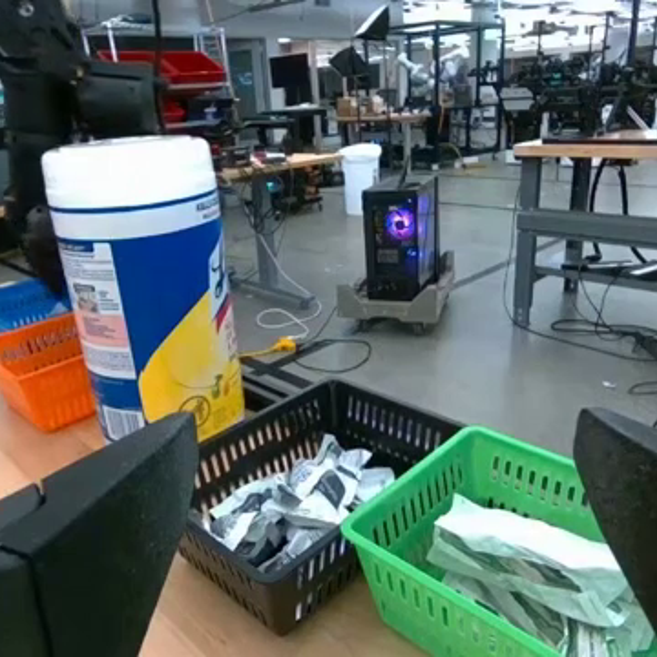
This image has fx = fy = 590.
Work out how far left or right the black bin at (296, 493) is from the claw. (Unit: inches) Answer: left: 1.1
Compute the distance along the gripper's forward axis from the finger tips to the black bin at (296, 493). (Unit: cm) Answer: 17.1
